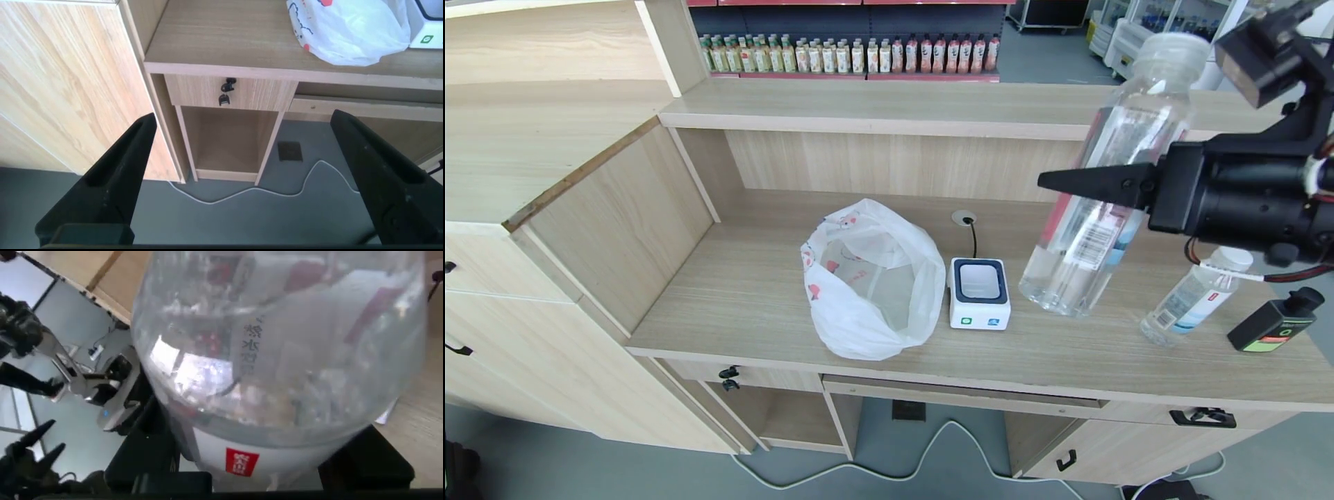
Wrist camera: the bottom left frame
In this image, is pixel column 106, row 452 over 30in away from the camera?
Yes
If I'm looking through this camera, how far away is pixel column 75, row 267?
About 59.3cm
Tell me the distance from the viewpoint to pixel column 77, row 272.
About 57.8cm
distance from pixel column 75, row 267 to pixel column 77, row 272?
About 3.0cm
